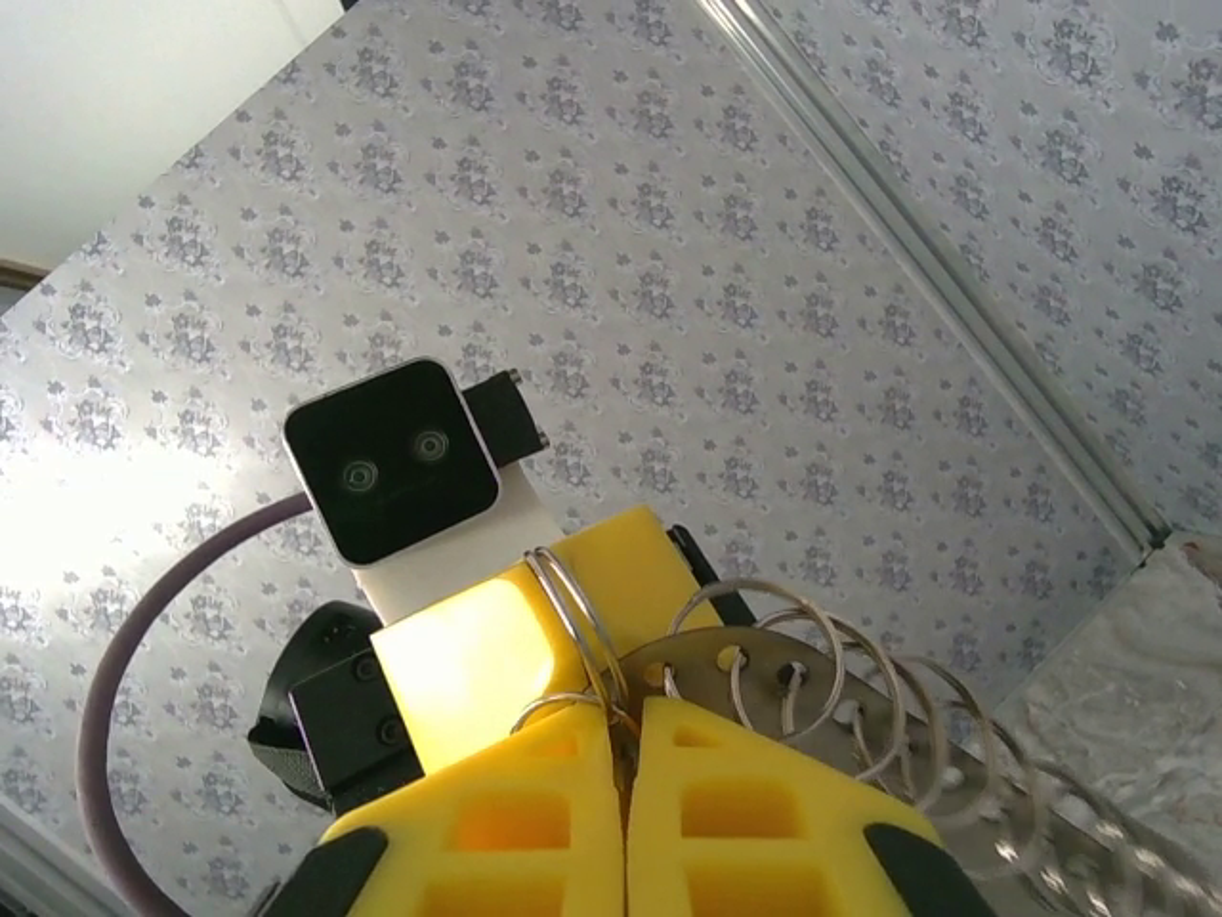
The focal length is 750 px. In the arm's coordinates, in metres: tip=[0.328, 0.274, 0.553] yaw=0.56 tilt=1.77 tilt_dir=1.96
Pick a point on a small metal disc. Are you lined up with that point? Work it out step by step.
Small metal disc: pixel (736, 673)
Going straight down, the gripper lands at: (621, 741)
Gap right in the image ≈ 0.015 m
Gap up in the image ≈ 0.008 m
Image right, in the arm's axes = (cos(yaw), sin(yaw)) = (cos(0.56), sin(0.56)) = (0.847, 0.531)
Image up, in the arm's axes = (-sin(yaw), cos(yaw)) = (-0.531, 0.847)
Move = gap right * image right + gap up * image up = 0.015 * (0.847, 0.531) + 0.008 * (-0.531, 0.847) = (0.008, 0.015) m
Goal = tip + move = (0.328, 0.274) + (0.008, 0.015) = (0.336, 0.289) m
Length of the move = sqrt(0.008^2 + 0.015^2) = 0.017 m
Lined up (within 0.02 m)? 0.017 < 0.02, so yes
